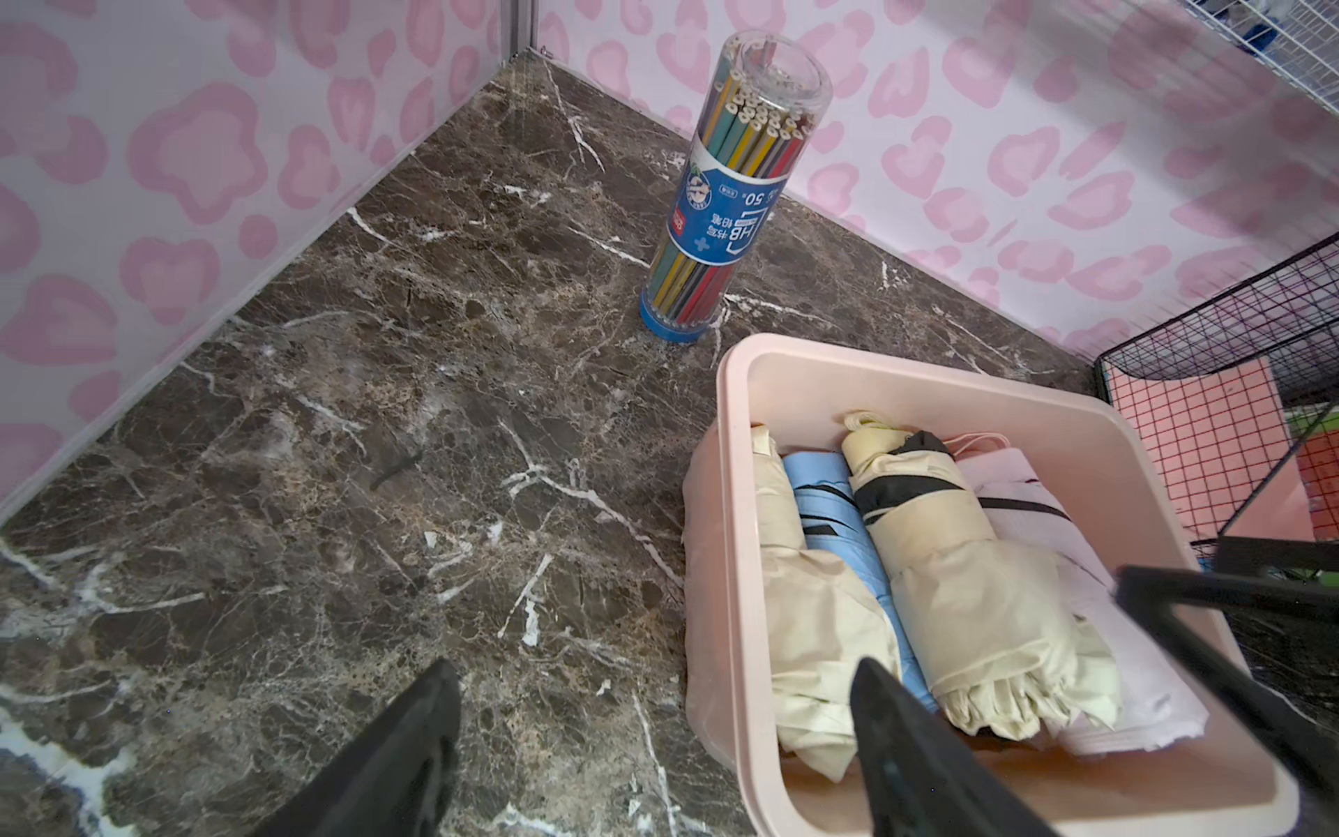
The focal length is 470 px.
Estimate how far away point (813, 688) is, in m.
0.21
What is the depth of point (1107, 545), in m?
0.30
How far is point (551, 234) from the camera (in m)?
0.43
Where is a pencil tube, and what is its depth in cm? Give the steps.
Location: (725, 203)
Endpoints: (681, 172), (774, 206)
Span in pixels = sqrt((774 - 681)^2 + (206 - 172)^2) = 99 px
True span ≈ 6.3 cm
Distance = focal length * true span / span in pixels = 470 * 6.3 / 99 = 29.9 cm
